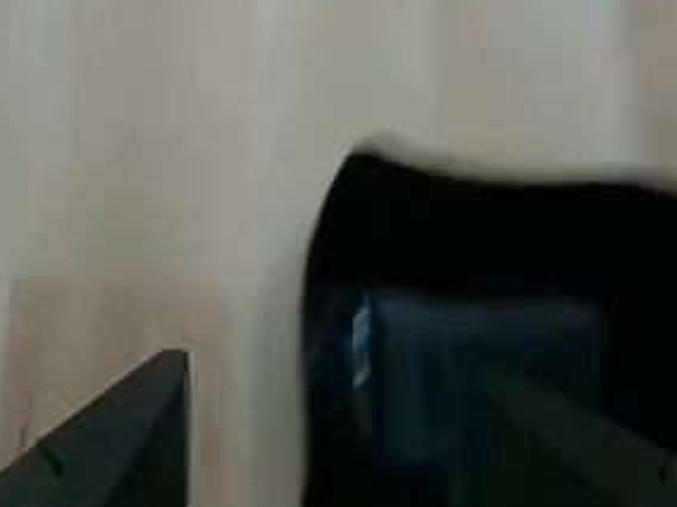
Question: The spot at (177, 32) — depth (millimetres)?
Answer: around 198mm

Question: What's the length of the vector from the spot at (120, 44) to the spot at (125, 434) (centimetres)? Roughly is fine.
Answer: around 14cm

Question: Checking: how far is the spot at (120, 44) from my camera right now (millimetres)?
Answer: around 193mm

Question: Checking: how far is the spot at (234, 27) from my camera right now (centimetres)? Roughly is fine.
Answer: around 20cm

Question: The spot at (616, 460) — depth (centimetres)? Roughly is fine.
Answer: around 8cm

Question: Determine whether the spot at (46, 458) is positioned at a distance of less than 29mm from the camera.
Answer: no

